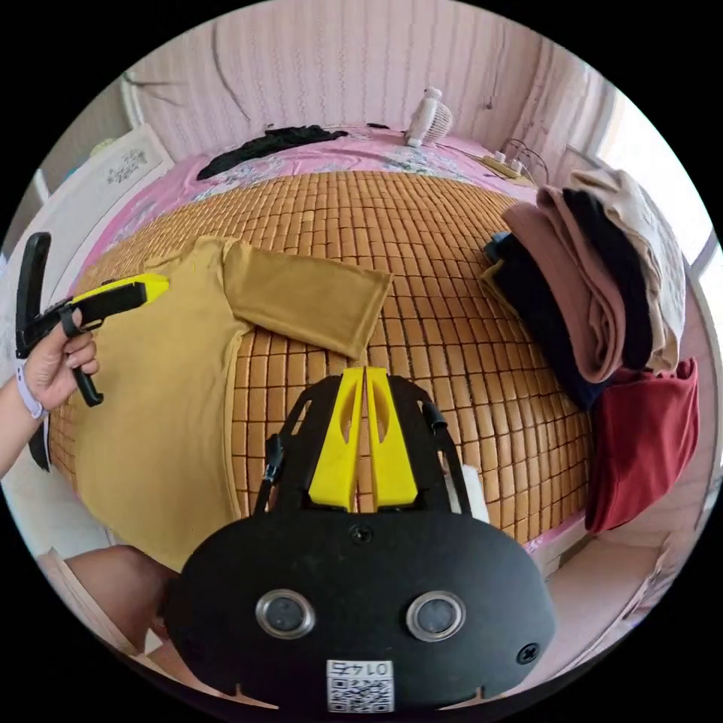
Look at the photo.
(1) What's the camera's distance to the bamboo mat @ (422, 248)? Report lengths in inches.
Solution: 13.6 inches
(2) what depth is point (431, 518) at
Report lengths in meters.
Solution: 0.046 meters
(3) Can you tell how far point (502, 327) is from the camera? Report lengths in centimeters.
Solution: 29.3 centimeters
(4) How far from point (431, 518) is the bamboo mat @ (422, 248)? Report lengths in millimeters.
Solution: 410 millimeters
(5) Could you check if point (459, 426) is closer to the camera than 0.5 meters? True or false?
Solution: true
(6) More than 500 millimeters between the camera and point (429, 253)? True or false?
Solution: false
